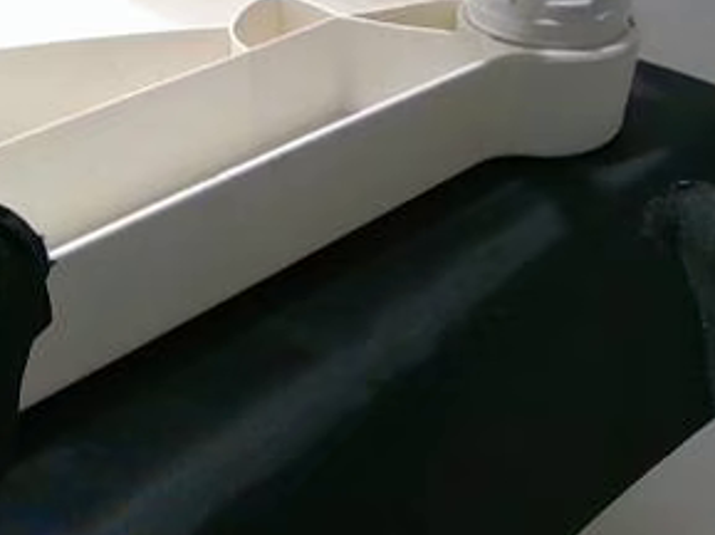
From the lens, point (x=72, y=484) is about 22.2cm away.
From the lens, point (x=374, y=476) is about 25.9cm away.
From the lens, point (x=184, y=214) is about 23.5cm away.
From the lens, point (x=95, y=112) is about 25.5cm away.
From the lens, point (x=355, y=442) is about 25.0cm away.
